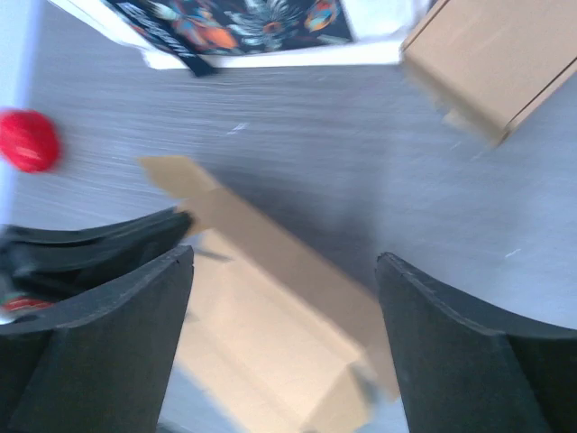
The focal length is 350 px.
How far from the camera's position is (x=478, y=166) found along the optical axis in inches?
12.46

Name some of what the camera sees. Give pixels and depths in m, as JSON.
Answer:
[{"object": "cardboard box", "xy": [270, 298], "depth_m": 0.387}]

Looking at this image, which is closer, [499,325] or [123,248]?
[499,325]

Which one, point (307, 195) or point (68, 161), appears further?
point (68, 161)

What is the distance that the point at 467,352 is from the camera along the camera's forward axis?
0.074 m

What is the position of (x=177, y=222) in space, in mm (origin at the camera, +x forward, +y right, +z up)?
(271, -87, -5)

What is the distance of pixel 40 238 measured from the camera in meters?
0.221

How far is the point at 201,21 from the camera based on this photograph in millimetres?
329

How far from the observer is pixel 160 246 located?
268mm

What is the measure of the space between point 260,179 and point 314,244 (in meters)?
0.097

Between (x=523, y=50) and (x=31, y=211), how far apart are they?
65.3 centimetres

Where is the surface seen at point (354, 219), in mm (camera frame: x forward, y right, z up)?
(357, 65, -4)

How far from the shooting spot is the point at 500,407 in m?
0.066

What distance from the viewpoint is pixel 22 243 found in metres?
0.209

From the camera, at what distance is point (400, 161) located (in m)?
0.342

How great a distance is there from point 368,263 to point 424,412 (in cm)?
25.5

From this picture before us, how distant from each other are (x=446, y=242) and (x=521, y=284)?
0.069 meters

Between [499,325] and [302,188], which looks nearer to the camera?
[499,325]
